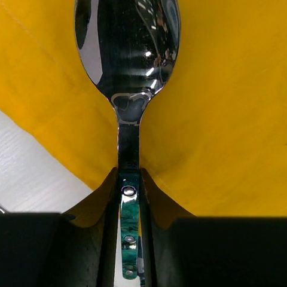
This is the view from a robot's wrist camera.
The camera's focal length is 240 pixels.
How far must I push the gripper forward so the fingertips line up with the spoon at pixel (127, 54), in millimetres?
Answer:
7 mm
